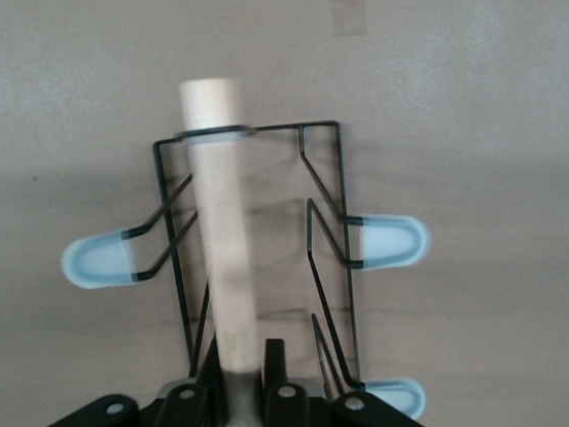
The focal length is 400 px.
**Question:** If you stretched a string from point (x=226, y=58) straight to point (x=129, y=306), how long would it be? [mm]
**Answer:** I'd say 201 millimetres.

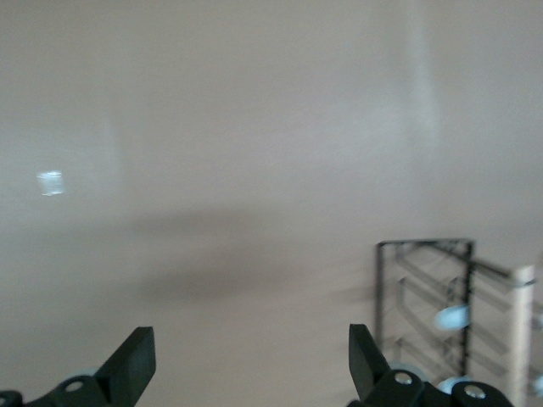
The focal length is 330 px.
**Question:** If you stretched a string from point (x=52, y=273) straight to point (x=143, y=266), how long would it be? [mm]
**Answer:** I'd say 124 millimetres.

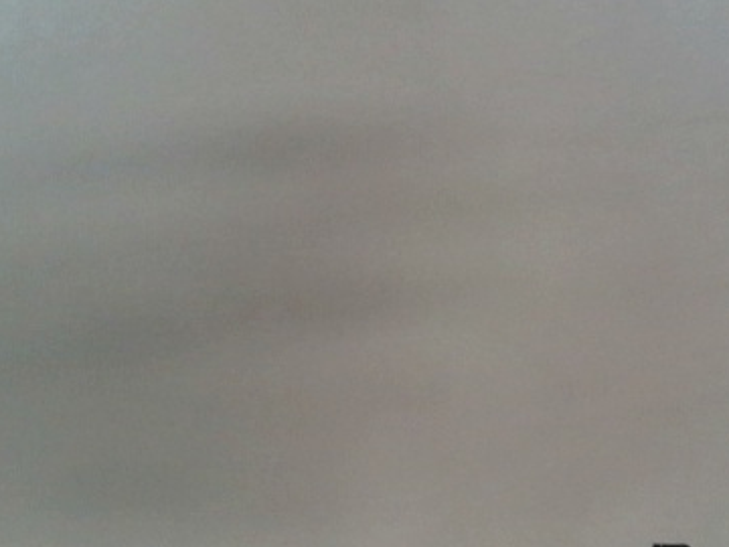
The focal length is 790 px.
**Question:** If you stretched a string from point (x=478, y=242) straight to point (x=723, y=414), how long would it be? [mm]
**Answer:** I'd say 233 millimetres.

